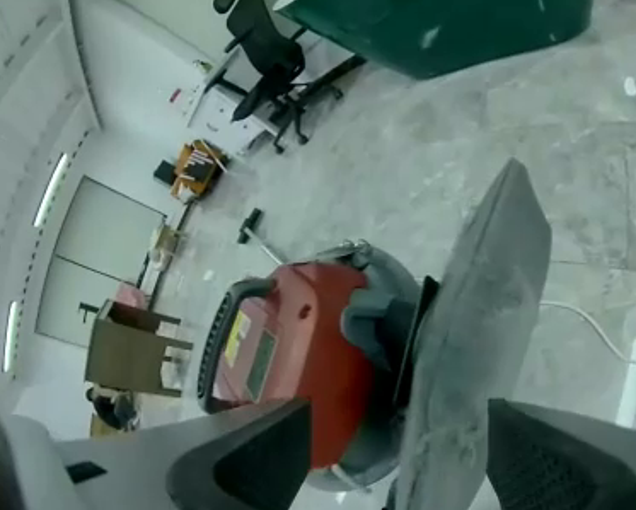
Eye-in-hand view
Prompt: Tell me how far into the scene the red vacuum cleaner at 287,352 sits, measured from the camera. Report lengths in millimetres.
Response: 196 mm.

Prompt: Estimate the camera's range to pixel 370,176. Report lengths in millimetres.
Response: 982 mm.

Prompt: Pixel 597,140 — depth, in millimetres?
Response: 363 mm.

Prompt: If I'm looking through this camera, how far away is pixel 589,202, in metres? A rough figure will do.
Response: 0.35 m.

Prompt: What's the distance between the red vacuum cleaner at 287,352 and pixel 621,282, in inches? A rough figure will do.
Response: 22 in.

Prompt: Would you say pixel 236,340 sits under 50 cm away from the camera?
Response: Yes.

